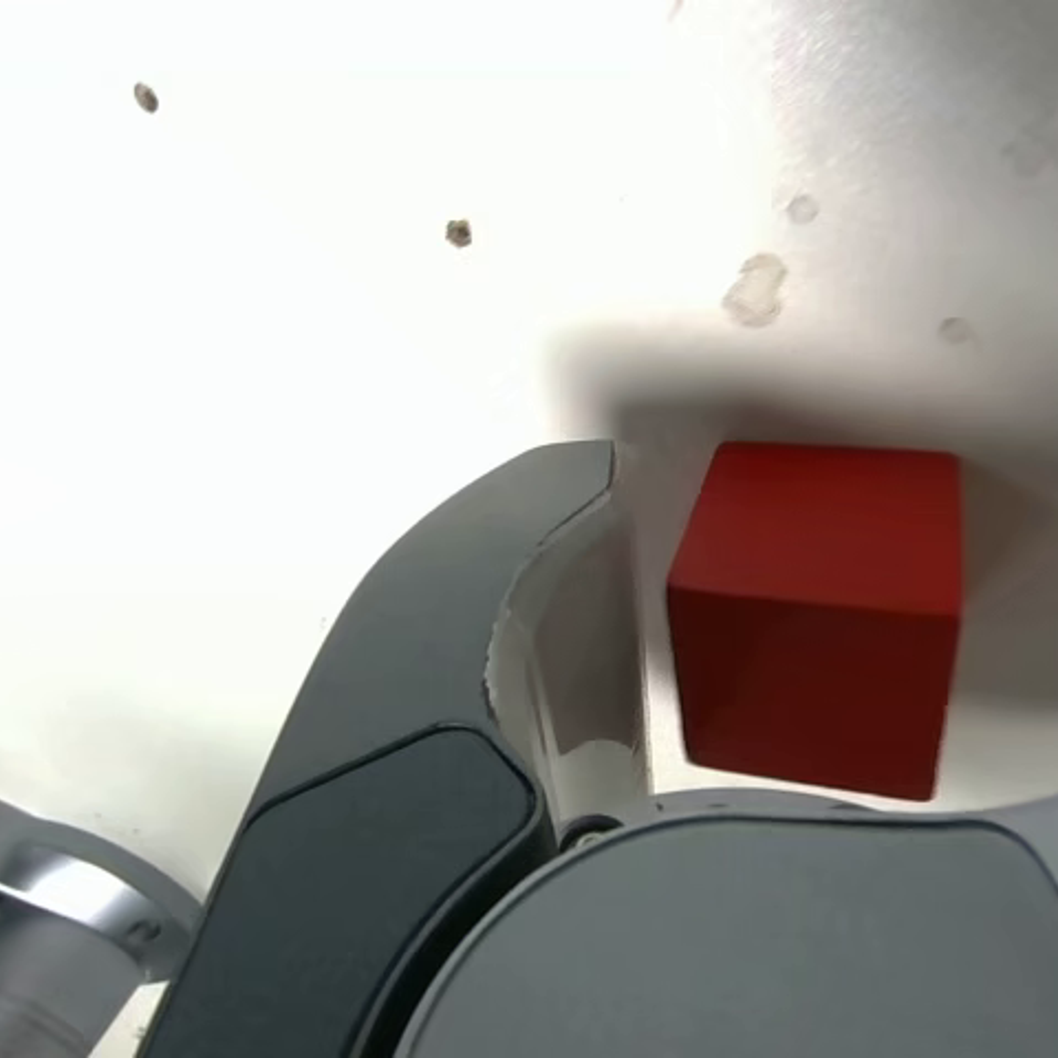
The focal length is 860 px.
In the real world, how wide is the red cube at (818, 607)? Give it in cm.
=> Approximately 3.8 centimetres.
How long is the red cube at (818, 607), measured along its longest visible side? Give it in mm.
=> Approximately 53 millimetres.
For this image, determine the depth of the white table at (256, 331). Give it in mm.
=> Approximately 167 millimetres.
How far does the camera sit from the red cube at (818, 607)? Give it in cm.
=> Approximately 11.1 centimetres.
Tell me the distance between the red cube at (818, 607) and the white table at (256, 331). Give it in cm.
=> Approximately 12.2 centimetres.
